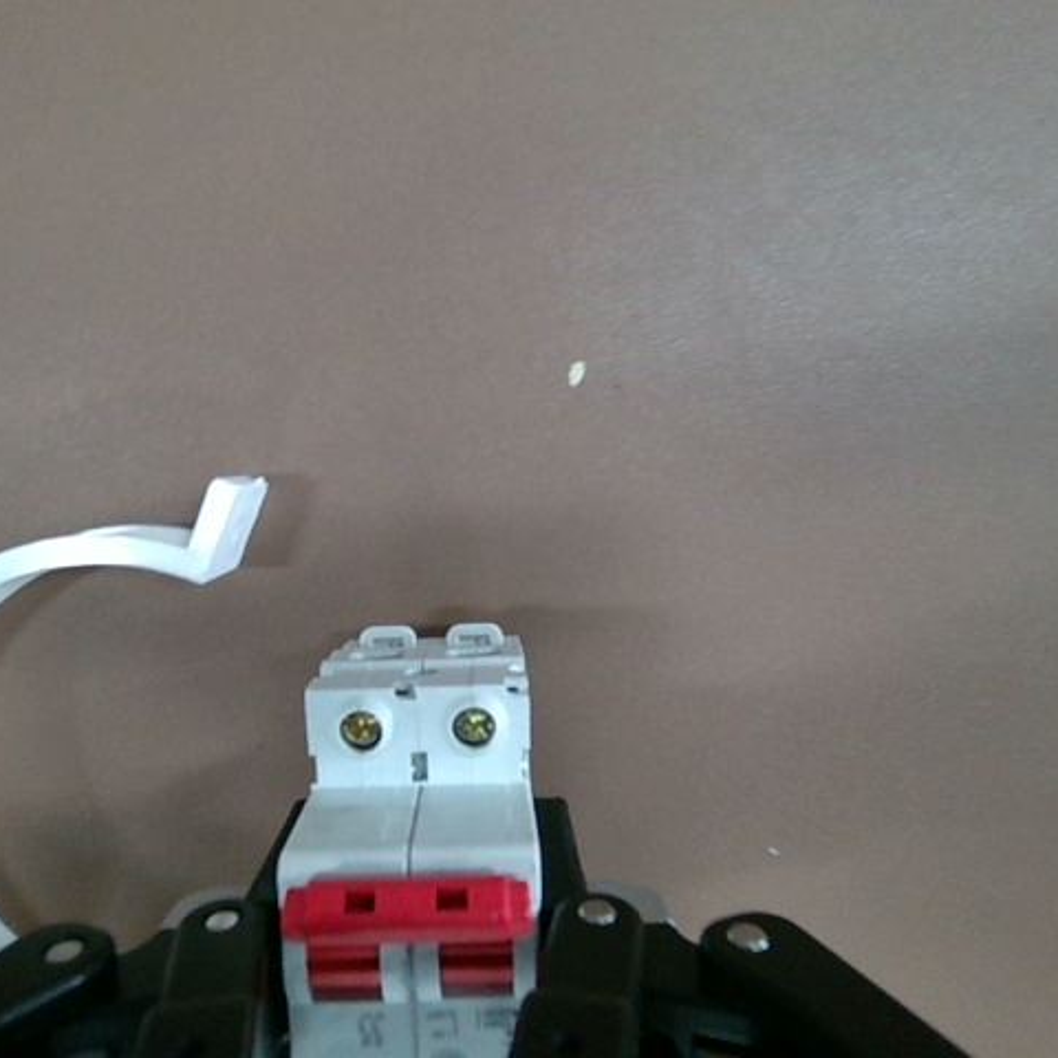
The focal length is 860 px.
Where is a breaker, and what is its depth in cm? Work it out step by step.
Position in the image: (413, 803)
Opposite edges: (285, 840), (538, 840)
Apparent size = 538 - 285 = 253 px
True size ≈ 3.7 cm
Distance = focal length * true size / apparent size = 860 * 3.7 / 253 = 12.6 cm
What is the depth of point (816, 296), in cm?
17.7
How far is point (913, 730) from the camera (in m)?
0.186
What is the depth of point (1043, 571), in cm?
18.1
